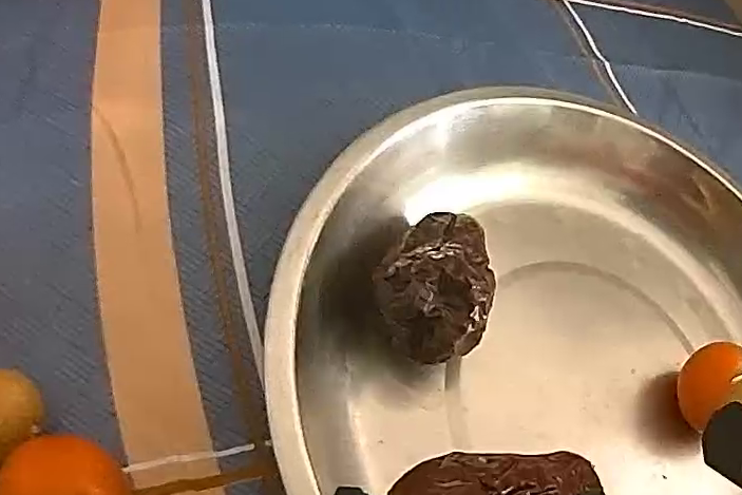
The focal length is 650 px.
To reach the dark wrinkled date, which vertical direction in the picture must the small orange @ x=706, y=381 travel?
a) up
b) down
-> a
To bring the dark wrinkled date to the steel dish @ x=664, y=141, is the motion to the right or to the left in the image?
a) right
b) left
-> a
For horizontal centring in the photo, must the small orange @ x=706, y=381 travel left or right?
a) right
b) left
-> b
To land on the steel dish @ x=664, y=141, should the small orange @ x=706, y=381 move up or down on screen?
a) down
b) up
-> b
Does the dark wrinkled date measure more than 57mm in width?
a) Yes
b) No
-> b
